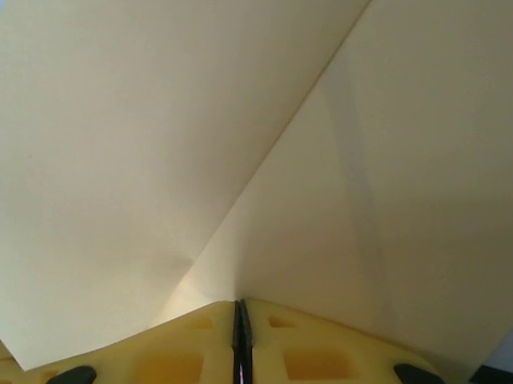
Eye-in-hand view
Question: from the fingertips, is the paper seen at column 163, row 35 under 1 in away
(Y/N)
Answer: N

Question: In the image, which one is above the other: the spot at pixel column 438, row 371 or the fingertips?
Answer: the fingertips

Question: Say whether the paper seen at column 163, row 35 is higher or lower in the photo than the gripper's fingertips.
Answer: higher

